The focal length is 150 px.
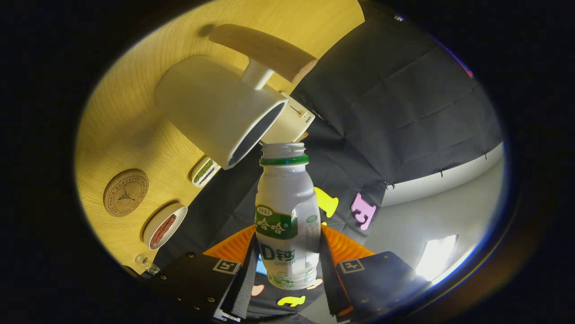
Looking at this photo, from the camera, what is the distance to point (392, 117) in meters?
1.005

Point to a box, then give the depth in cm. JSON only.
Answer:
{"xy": [292, 123], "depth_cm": 61.8}

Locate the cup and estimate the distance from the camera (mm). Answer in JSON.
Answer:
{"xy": [215, 108], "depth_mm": 93}

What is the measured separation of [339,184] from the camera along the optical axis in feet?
4.058

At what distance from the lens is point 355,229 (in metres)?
1.180

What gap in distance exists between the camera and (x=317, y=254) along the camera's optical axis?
0.115 meters

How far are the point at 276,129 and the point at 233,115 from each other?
573 mm

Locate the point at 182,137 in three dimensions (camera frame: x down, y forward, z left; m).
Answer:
(-0.068, 0.229, 0.215)

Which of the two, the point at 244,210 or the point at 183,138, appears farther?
the point at 244,210

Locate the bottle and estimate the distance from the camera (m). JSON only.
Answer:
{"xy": [287, 216], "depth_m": 0.096}

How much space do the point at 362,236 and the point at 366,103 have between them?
4.701 ft

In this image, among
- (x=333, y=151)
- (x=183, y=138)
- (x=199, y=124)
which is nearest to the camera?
(x=199, y=124)

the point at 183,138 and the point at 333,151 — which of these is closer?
the point at 183,138

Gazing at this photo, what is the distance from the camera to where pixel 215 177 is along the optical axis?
0.745 metres

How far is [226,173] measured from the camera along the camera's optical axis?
0.783 meters

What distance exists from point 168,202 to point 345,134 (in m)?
1.478

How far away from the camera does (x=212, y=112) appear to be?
9.4 centimetres

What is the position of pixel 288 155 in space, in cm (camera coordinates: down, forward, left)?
(-1.0, 10.3, 0.2)

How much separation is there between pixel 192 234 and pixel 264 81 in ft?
2.825

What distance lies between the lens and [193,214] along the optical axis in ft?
2.054
